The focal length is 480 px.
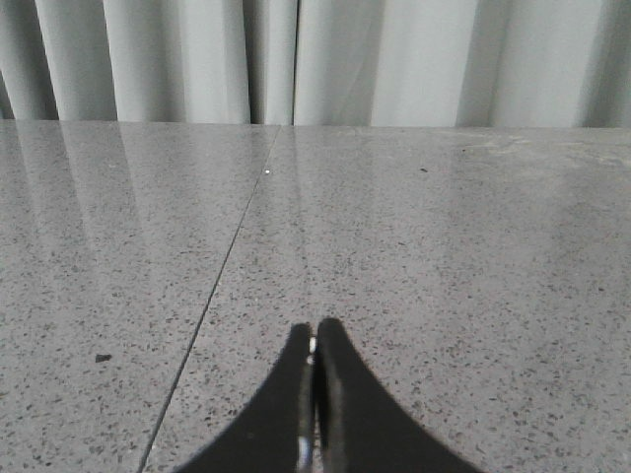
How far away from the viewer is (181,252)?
13.35 inches

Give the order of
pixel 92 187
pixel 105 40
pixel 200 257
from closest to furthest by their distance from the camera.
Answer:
pixel 200 257, pixel 92 187, pixel 105 40

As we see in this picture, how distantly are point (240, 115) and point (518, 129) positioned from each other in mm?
381

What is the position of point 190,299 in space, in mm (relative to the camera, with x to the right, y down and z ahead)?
(-72, 44, 287)

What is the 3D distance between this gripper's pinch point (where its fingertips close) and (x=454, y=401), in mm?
125

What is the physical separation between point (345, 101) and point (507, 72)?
0.222 m

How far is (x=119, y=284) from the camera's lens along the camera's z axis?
30.1 centimetres

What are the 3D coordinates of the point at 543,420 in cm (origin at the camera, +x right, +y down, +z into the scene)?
(9.8, 8.2, 20.7)

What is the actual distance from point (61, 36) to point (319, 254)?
545 mm

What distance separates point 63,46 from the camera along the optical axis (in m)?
0.666

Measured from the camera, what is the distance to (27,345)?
249 millimetres

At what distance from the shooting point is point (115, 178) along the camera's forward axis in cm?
47.4

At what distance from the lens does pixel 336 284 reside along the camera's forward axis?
0.994ft

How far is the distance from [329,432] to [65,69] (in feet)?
2.420

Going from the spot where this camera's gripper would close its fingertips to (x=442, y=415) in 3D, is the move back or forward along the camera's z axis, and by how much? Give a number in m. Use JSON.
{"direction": "forward", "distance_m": 0.092}

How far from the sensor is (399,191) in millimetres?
449

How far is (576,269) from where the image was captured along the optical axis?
0.321 metres

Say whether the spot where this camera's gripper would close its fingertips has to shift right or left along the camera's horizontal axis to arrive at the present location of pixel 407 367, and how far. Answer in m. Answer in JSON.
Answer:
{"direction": "right", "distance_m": 0.043}

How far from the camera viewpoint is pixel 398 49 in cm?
65.1

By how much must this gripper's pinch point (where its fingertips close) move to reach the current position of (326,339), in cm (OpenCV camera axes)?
(0.0, -0.8, -1.5)

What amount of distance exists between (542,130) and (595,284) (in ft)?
1.355

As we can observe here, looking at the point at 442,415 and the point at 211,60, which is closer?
the point at 442,415

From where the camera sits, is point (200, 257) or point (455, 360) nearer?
point (455, 360)

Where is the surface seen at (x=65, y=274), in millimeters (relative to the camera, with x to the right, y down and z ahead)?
(-157, 31, 312)

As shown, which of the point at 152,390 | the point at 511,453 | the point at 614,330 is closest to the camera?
the point at 511,453

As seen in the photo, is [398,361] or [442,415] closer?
[442,415]

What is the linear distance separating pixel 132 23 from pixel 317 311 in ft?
1.758
